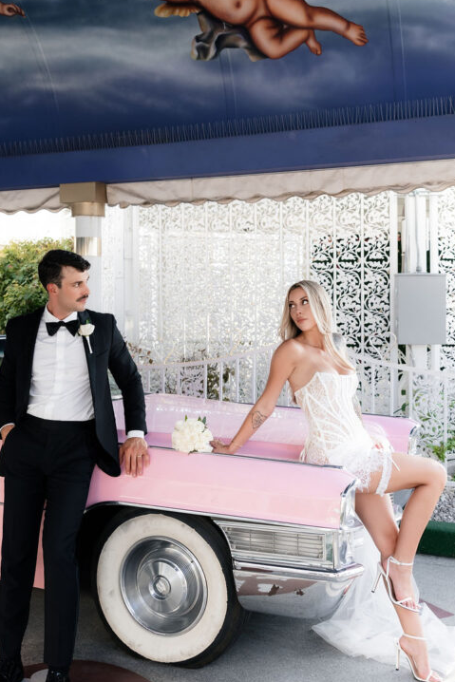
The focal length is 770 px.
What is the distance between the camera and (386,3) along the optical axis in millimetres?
5404

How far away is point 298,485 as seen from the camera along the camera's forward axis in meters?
3.23

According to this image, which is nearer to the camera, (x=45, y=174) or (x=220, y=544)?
(x=220, y=544)

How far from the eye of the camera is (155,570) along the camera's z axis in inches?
138

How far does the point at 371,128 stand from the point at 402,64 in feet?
1.65

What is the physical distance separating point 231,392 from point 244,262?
165 cm

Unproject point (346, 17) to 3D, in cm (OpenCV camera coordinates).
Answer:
(87, -236, 552)

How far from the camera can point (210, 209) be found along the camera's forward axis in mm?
9391

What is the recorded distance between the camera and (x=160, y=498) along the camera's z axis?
11.1 feet

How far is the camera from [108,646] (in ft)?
12.4

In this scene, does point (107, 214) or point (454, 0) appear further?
point (107, 214)

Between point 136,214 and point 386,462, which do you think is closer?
point 386,462

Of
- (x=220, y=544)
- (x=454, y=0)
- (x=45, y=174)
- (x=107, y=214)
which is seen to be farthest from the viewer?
(x=107, y=214)

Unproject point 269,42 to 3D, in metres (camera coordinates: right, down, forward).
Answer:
(0.32, -2.28, 5.76)

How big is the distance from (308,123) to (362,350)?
329 cm

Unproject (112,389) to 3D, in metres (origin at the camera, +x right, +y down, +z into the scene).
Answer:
(-0.69, 0.29, 4.58)

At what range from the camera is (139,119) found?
6.57 metres

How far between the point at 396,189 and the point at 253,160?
1.16m

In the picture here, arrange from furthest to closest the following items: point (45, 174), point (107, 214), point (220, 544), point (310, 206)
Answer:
point (107, 214) → point (310, 206) → point (45, 174) → point (220, 544)

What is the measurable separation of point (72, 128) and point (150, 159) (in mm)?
868

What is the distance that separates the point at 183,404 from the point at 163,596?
140cm

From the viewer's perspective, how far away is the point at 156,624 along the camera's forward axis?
357cm

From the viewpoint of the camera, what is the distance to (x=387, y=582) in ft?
12.1
